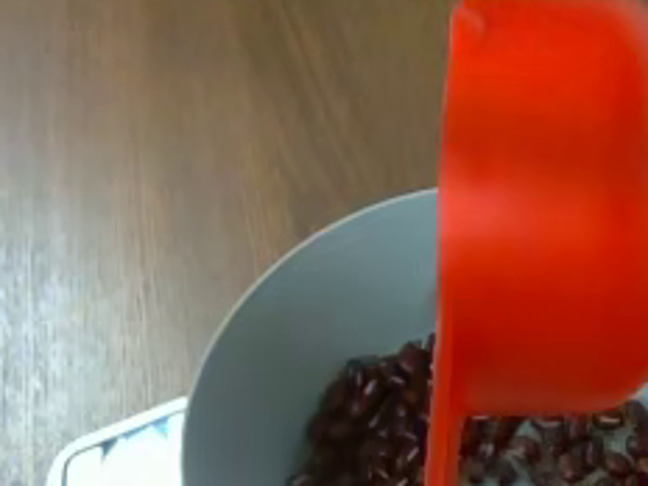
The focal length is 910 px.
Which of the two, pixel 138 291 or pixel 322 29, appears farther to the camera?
pixel 322 29

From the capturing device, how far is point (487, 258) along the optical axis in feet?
0.324

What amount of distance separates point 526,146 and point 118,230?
12.27 inches

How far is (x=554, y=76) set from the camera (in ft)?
0.329

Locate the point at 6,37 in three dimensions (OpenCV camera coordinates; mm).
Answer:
(-167, -110, 520)

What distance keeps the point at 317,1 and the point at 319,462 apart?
0.292 metres

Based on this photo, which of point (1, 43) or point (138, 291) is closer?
point (138, 291)

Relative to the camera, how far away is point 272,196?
379 mm

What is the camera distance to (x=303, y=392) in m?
0.233

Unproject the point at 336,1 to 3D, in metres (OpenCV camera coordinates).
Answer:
(0.008, -0.119, 0.457)

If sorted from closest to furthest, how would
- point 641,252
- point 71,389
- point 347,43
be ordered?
point 641,252 → point 71,389 → point 347,43

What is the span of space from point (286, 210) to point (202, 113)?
8.4cm

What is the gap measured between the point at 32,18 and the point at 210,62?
133 mm

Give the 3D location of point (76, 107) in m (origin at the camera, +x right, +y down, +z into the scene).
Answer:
(-0.116, -0.065, 0.460)

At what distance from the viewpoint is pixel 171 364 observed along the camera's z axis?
0.336 m

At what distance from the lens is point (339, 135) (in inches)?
15.45

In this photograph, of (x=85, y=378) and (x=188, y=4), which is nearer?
(x=85, y=378)

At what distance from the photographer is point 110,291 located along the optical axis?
370 millimetres

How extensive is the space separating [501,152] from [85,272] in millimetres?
306

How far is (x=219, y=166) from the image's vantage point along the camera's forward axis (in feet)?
1.314

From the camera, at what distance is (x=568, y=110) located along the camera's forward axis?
0.323ft

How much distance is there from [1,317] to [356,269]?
0.197m

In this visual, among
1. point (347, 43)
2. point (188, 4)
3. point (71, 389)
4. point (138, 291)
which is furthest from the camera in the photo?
point (188, 4)
